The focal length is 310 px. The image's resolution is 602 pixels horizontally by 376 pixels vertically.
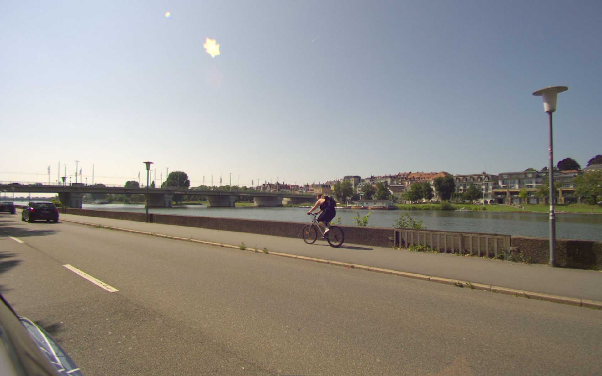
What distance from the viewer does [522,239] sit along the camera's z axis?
24.5ft

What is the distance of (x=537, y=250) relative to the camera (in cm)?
725

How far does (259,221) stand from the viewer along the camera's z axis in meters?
14.1

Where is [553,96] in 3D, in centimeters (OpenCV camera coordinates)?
(580, -197, 704)

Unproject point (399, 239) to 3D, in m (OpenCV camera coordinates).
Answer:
(3.17, 1.57, 9.60)

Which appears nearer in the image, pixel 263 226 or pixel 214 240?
pixel 214 240

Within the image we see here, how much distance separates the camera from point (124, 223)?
2336cm

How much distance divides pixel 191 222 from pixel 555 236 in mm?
15489

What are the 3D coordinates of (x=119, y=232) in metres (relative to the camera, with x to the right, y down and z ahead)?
(-9.48, 2.35, 16.74)

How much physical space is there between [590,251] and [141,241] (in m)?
13.8

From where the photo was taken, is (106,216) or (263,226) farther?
(106,216)

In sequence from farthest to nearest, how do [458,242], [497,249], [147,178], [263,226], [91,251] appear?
[147,178] > [263,226] > [91,251] > [458,242] > [497,249]

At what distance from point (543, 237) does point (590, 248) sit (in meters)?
0.81

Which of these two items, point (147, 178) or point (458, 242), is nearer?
point (458, 242)

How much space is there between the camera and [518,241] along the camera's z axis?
7501 mm

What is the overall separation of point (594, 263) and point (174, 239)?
513 inches

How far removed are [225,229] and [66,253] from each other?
700 centimetres

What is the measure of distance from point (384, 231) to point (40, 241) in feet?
42.2

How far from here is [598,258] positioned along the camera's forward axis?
6585 mm

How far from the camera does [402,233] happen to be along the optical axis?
938cm

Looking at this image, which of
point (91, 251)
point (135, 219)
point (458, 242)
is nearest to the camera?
point (458, 242)

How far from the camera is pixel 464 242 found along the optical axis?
8.29m

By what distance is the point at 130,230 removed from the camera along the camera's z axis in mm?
17704
